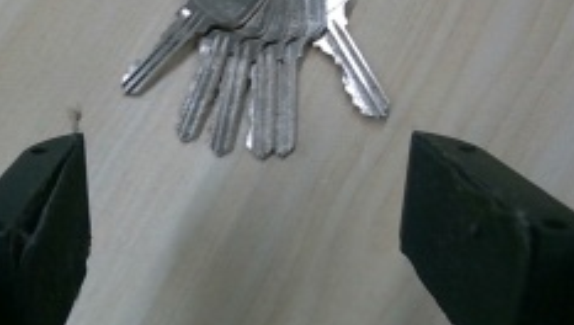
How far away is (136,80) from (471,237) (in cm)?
10.1

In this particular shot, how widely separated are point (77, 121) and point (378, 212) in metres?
0.09

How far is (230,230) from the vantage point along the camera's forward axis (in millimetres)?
140

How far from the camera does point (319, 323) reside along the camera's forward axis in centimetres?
13.6

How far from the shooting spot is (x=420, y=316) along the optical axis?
138 mm

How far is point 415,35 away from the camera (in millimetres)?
155

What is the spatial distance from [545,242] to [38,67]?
0.442 ft

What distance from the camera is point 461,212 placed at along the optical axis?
86 millimetres

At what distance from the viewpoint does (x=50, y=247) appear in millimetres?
75

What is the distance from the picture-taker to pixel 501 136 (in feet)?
0.49

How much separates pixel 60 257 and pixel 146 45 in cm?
8.7

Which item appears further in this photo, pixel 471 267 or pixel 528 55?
pixel 528 55

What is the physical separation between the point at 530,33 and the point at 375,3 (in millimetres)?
42

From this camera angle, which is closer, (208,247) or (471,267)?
(471,267)

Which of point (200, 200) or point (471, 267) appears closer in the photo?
point (471, 267)

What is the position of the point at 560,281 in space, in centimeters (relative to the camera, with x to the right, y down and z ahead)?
(3.4, 1.5, 7.3)

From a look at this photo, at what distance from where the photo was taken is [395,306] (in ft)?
0.46

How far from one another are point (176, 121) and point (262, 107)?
24mm

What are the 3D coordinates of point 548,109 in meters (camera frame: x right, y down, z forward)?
(0.068, -0.014, 0.152)

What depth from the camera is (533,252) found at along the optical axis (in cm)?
7.2

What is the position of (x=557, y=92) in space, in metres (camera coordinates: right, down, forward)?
(0.071, -0.019, 0.153)
